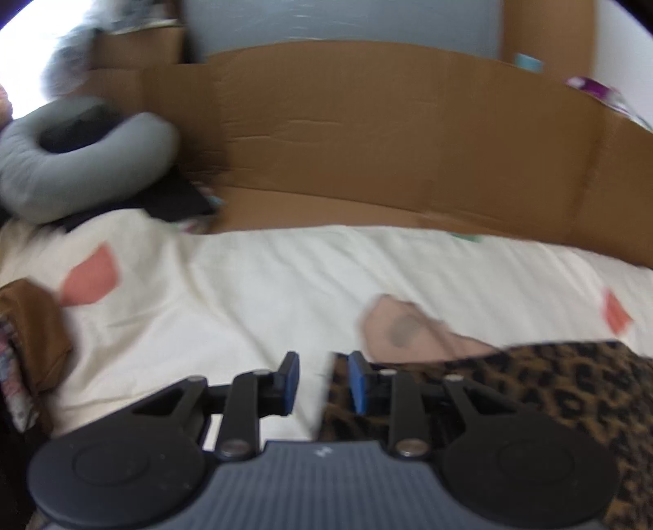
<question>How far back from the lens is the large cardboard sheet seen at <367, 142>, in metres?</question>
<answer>approx. 0.340 metres</answer>
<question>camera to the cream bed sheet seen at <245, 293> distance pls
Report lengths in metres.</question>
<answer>approx. 0.257 metres</answer>
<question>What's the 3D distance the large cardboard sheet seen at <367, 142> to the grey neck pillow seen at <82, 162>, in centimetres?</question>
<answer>approx. 34.5 centimetres</answer>
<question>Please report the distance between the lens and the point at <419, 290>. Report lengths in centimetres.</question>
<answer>approx. 25.6 centimetres</answer>
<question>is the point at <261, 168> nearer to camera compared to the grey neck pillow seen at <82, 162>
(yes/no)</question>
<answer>no</answer>
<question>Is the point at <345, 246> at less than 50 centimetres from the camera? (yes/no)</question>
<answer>yes</answer>
